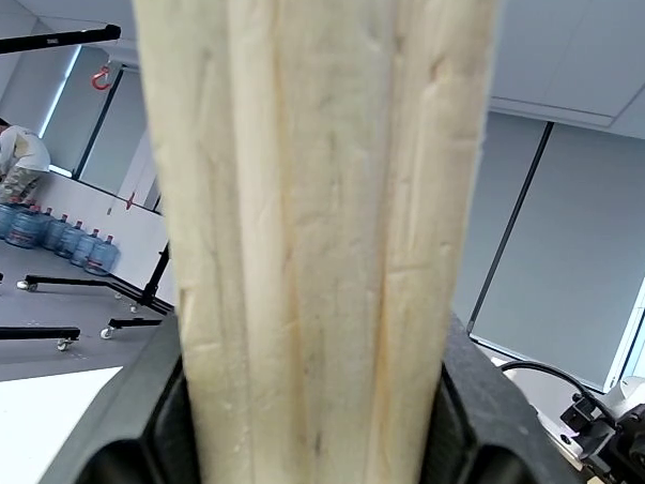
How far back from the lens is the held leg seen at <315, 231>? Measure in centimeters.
The held leg seen at <315, 231> sits about 5.3 cm away.
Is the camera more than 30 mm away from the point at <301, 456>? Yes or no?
yes
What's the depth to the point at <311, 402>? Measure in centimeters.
Roughly 5.9 cm from the viewpoint.
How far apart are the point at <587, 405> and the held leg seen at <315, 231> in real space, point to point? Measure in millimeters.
My estimate is 311 mm.
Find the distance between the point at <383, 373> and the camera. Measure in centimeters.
Looks like 5.8 cm.
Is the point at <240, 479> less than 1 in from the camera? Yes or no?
no
